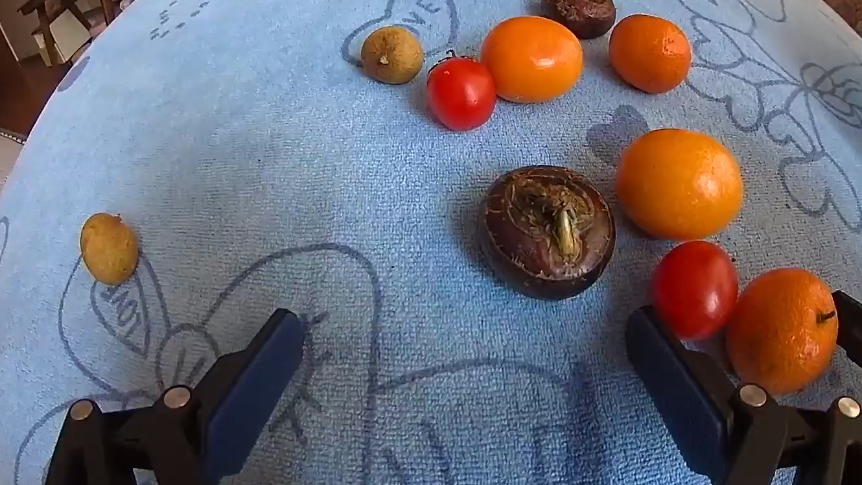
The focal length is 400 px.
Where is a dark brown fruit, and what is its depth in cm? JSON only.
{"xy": [548, 228], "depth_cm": 10.6}
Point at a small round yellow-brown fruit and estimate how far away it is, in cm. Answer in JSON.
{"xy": [393, 56], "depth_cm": 15.6}
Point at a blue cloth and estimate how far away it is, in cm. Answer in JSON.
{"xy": [465, 445], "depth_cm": 9.1}
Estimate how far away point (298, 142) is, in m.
0.152
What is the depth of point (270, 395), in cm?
8.2
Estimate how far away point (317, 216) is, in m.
0.133
